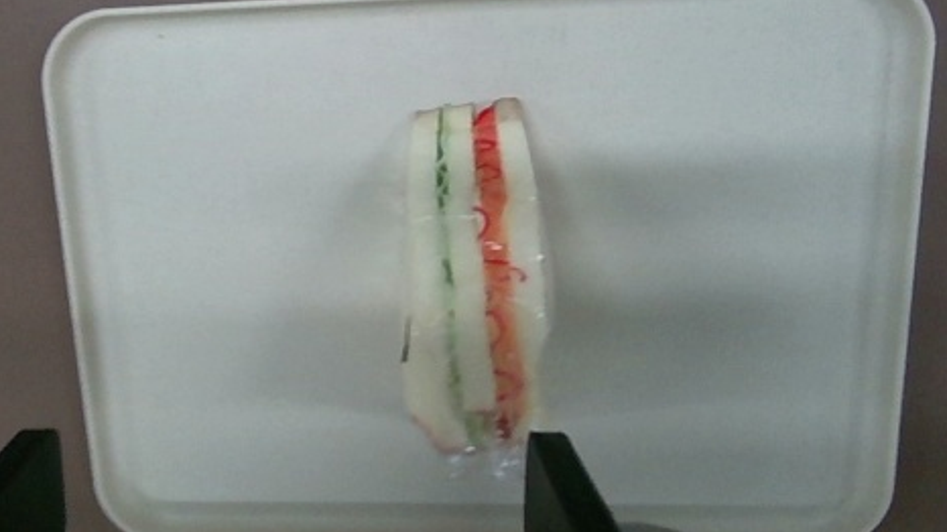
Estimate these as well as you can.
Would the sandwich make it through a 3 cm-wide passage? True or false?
false
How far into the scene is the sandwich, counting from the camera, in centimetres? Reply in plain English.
The distance from the camera to the sandwich is 29.2 cm.
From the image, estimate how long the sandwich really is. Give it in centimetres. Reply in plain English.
At its longest, the sandwich measures roughly 14.4 cm.
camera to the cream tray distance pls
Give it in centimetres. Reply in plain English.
Along the camera's viewing axis, the cream tray is 36.8 cm out.
